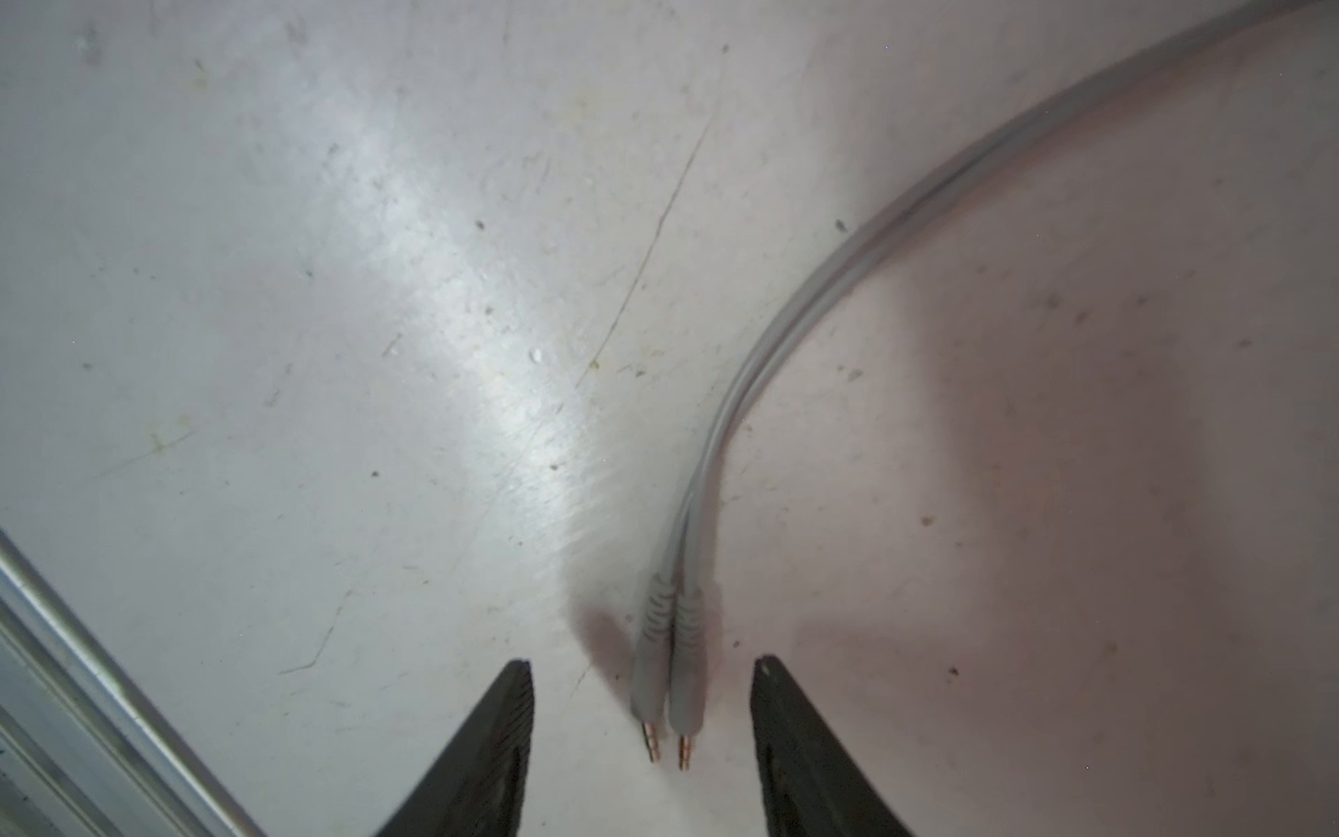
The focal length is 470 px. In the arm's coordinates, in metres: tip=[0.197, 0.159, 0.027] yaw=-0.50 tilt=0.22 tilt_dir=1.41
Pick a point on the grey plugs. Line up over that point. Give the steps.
Grey plugs: at (669, 673)
Where the gripper would land: (642, 631)
Gap right in the picture ~ 0.006 m
Gap up in the picture ~ -0.011 m
Picture right, in the arm's axes = (cos(yaw), sin(yaw)) = (cos(-0.50), sin(-0.50)) = (0.878, -0.479)
Picture up, in the arm's axes = (-sin(yaw), cos(yaw)) = (0.479, 0.878)
Move = gap right * picture right + gap up * picture up = 0.006 * (0.878, -0.479) + (-0.011) * (0.479, 0.878) = (0.000, -0.013) m
Target = tip + move = (0.197, 0.159) + (0.000, -0.013) = (0.197, 0.146) m
Distance to move = sqrt(0.000**2 + (-0.013)**2) = 0.013 m
Lined up before moving (within 0.02 m)? 0.013 < 0.02, so yes
